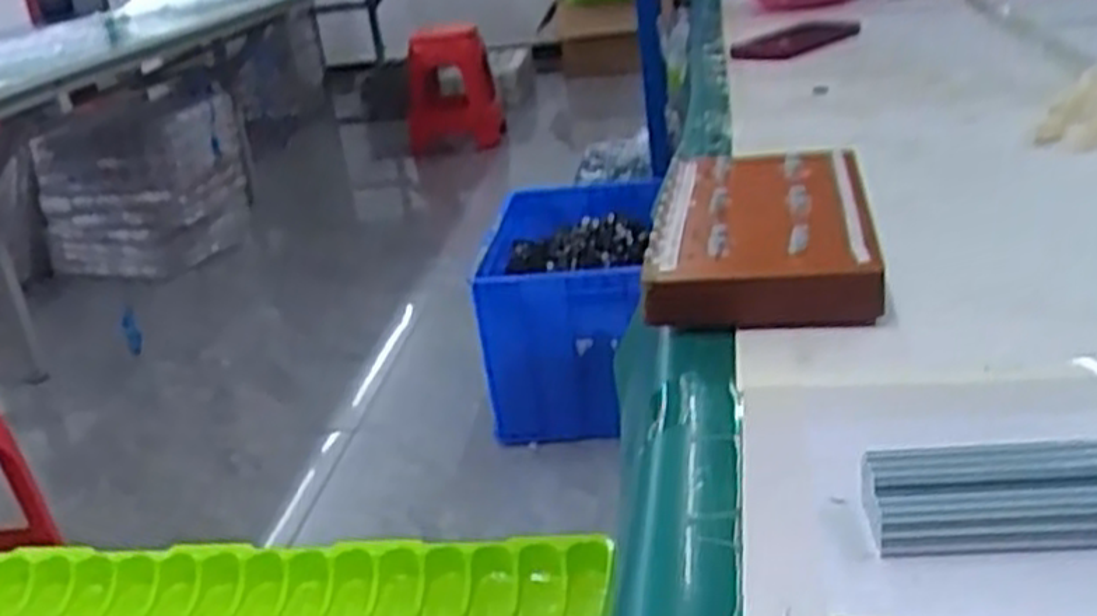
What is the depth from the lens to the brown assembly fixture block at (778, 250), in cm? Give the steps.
Edge pixels: (643, 264), (884, 262)
Actual size across the view ≈ 13.6 cm
Apparent size = √((884 − 643)² + (264 − 262)²) = 241 px
Focal length ≈ 1060 px
Depth = focal length × actual size ÷ apparent size = 1060 × 13.6 ÷ 241 = 59.8 cm
